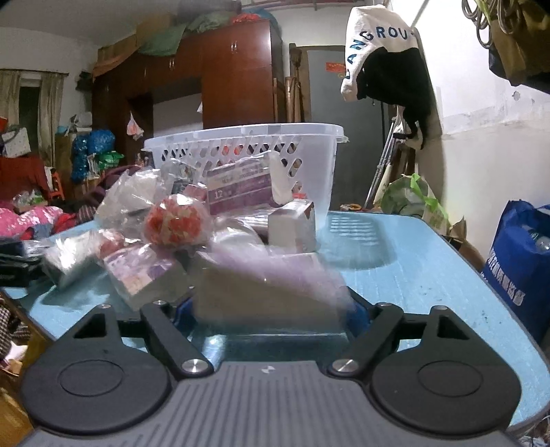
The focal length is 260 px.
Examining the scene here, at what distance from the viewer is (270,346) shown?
0.119m

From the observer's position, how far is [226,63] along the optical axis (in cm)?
223.6

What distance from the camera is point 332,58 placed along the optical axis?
7.444 ft

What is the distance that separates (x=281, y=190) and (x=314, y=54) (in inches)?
113.34

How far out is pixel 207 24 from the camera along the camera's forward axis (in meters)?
2.112

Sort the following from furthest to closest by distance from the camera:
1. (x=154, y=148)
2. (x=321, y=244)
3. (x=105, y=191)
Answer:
(x=105, y=191) → (x=154, y=148) → (x=321, y=244)

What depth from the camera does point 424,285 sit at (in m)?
0.176

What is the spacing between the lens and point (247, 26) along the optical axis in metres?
2.061

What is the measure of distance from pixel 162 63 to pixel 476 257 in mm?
3330

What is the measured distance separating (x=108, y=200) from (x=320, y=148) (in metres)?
0.238

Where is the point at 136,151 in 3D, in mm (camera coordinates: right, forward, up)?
(-1806, 2971, 1047)

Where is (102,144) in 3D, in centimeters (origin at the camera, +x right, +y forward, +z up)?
(-212.5, 256.9, 107.3)

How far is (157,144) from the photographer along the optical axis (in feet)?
1.035

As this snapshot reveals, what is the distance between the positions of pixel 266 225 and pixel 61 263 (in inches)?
7.23

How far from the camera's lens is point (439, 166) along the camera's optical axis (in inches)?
40.41

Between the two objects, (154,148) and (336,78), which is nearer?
(154,148)

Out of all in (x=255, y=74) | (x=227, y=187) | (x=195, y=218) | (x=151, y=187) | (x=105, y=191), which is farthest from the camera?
(x=255, y=74)

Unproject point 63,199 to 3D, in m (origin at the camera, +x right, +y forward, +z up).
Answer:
(-2.860, 2.629, 0.419)

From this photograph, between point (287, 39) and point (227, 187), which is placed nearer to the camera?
point (227, 187)

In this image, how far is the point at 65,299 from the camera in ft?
0.527

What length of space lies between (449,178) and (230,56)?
7.786ft

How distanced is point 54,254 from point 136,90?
3342 mm

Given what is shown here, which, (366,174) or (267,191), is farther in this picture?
(366,174)
